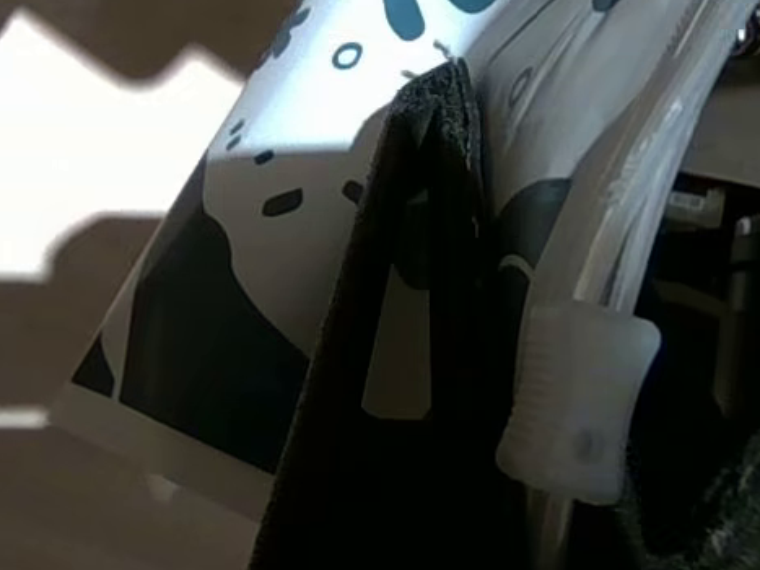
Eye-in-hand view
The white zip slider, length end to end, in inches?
0.5 in
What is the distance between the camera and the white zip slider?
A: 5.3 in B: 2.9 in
B
